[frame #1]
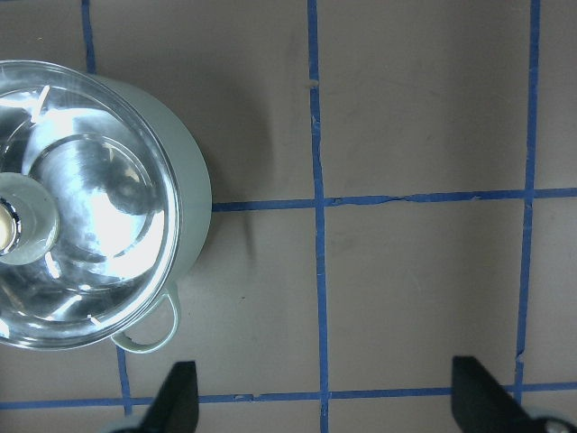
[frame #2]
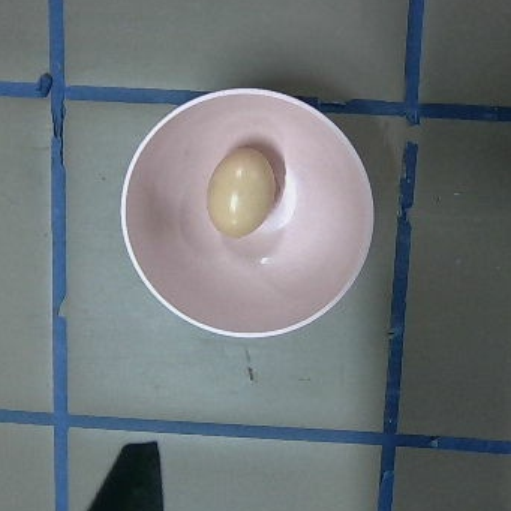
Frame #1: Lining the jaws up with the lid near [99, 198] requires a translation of 8.3 in to the left and 1.8 in up.
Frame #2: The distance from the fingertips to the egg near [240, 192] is 11.2 in.
